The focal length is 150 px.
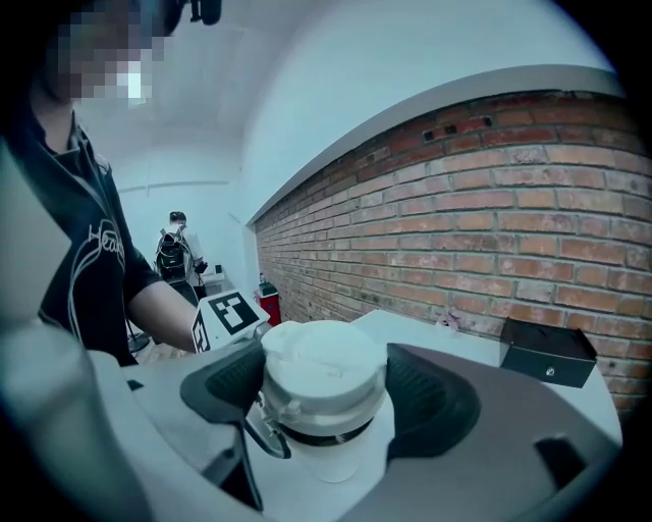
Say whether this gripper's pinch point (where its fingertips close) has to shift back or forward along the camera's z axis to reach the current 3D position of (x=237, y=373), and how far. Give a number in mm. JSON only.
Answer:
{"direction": "back", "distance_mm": 47}

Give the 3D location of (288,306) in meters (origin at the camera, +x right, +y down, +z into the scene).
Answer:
(-0.355, 0.410, 1.408)

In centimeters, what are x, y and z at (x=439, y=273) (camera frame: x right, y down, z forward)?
(34.9, 3.2, 41.0)

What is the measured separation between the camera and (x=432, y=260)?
0.424 m

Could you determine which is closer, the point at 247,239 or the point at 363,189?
the point at 363,189

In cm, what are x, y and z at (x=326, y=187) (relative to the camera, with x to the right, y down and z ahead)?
(0.1, -40.7, 77.2)

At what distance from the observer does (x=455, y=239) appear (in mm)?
360

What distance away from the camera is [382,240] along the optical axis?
0.562 m

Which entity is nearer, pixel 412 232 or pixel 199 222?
pixel 412 232

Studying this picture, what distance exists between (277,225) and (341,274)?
913mm

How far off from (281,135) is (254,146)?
0.838 m

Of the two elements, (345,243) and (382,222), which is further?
(345,243)

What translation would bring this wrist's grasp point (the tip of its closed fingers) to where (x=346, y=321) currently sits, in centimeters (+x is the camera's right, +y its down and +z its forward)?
(11.6, 25.7, 67.5)

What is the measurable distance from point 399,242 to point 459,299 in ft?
0.878

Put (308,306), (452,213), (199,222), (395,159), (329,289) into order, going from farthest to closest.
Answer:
1. (199,222)
2. (308,306)
3. (329,289)
4. (395,159)
5. (452,213)

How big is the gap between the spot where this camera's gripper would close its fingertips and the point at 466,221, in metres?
0.481

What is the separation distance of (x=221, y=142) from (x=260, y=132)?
127.1cm

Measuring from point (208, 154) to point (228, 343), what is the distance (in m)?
2.804

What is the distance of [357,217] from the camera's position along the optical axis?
0.646 meters

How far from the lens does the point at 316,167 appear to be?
692 mm

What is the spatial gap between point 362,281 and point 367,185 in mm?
411

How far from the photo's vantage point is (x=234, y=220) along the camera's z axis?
200.0 cm

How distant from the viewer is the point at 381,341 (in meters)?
0.407

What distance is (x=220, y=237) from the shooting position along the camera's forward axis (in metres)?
1.896

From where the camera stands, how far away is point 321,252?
34.87 inches

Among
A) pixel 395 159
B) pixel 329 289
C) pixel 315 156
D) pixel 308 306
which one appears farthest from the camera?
pixel 308 306

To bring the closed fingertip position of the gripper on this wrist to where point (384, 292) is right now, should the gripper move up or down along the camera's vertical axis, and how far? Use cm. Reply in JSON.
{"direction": "down", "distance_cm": 6.2}
